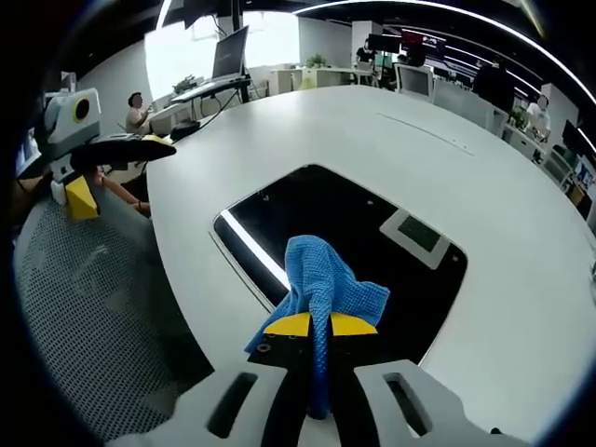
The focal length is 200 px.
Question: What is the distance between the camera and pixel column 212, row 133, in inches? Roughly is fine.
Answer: 16 in

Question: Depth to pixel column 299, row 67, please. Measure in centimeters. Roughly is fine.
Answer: 347 cm

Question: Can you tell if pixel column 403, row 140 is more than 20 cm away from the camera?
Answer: yes

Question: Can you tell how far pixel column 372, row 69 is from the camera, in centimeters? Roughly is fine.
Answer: 289 cm

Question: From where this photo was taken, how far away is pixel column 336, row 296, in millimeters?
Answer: 116 mm

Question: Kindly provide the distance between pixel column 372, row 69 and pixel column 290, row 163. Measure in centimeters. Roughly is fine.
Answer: 429 cm

